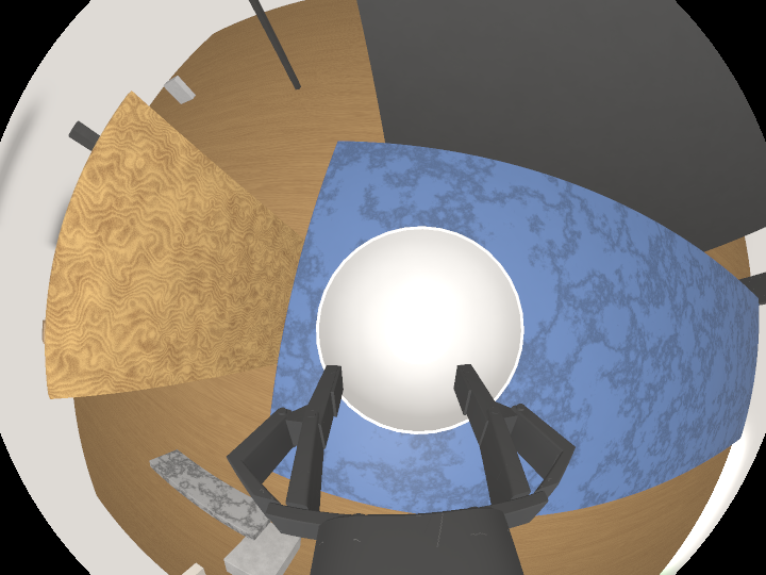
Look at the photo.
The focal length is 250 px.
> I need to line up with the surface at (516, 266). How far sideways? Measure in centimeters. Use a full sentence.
The left/right gap between the gripper fingers and the surface at (516, 266) measures 15.3 cm to the right.
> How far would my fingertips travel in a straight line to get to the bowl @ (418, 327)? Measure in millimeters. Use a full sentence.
The straight-line distance between the gripper tips and the bowl @ (418, 327) is 130 mm.
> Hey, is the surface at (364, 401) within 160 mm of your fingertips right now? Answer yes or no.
yes
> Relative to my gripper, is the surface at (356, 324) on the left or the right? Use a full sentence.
For alignment with the surface at (356, 324), the direction of travel is left.
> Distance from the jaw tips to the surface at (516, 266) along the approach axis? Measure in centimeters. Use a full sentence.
The remaining forward travel before the fingers are even with the surface at (516, 266) is 14.5 cm.
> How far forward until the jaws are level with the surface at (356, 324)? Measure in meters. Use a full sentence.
In the pointing direction, the distance still to close between the jaws and the surface at (356, 324) is 0.118 m.
